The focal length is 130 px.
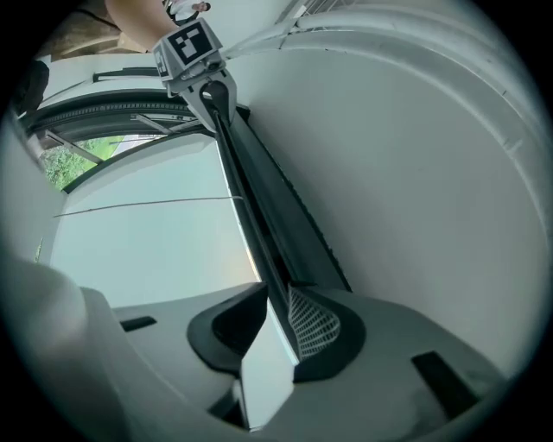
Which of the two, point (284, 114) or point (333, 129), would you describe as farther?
point (284, 114)

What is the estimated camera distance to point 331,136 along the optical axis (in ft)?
0.681

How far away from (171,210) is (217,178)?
0.141 metres

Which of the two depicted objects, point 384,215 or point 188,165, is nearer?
point 384,215

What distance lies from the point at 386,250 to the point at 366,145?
0.162m

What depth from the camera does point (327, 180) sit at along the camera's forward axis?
228mm

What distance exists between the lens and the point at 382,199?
0.158m

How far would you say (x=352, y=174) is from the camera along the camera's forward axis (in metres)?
0.189

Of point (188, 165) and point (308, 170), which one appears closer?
point (308, 170)

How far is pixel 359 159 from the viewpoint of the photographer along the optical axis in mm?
177

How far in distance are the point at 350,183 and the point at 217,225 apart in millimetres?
266

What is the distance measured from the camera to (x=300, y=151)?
272 mm

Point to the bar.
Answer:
[255, 199]

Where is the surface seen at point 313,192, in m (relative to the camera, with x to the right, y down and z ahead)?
(0.075, -0.052, 0.258)

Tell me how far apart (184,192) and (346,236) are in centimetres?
37.3

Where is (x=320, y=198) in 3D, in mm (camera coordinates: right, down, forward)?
(86, -40, 245)

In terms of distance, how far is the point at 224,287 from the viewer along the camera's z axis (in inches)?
8.19

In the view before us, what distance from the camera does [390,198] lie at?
148mm
